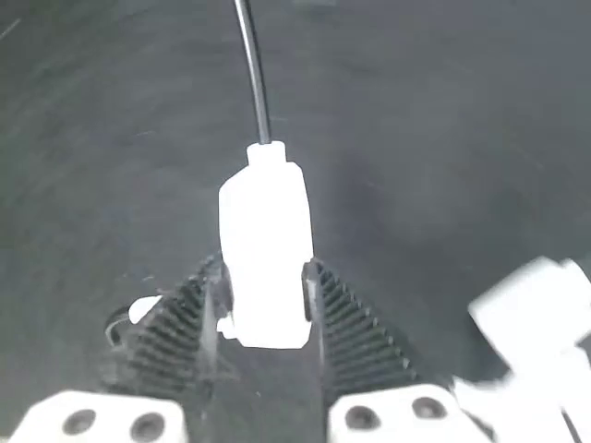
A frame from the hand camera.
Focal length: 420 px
* **line length the white two-prong plug at (266, 241) to pixel (176, 157):** 7 centimeters.
* **sensor-to-white two-prong plug at (266, 241) distance:** 13 centimeters.
* **shallower of pixel (394, 246) and pixel (20, 56):** Pixel (20, 56).
* **pixel (176, 157) distance to camera:** 18 centimeters.
* **closer one (pixel (247, 38), pixel (401, 16)):** Pixel (247, 38).
* **farther item, pixel (476, 390) vs pixel (97, 248):** Pixel (476, 390).
* **distance between pixel (97, 248) and pixel (20, 56):** 8 centimeters.
